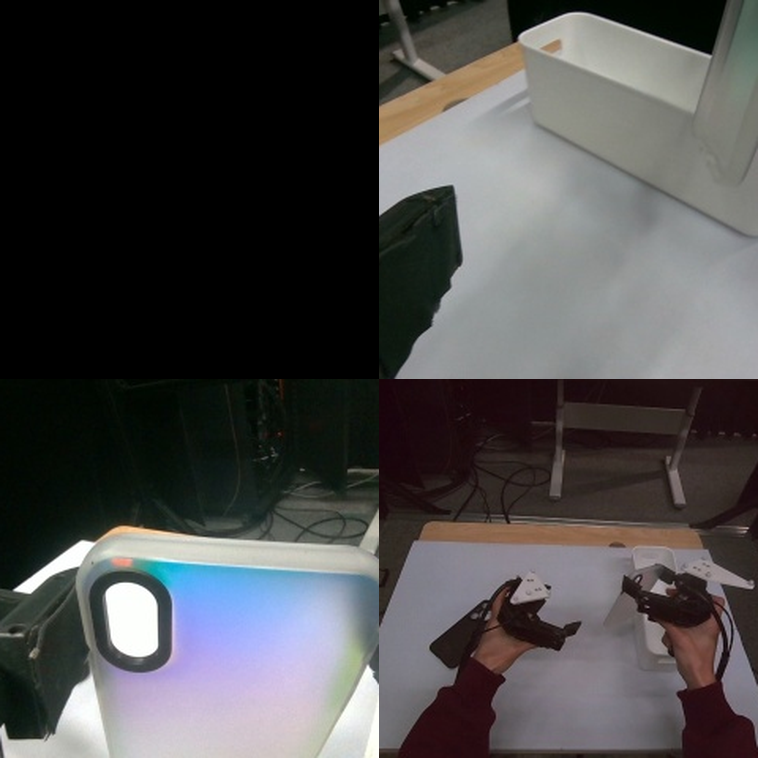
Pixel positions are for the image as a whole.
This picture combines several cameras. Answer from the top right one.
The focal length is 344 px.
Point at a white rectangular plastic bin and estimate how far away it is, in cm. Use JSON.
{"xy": [635, 119], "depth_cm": 28.3}
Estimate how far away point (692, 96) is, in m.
0.337
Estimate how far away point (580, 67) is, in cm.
28.5
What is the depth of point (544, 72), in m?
0.315
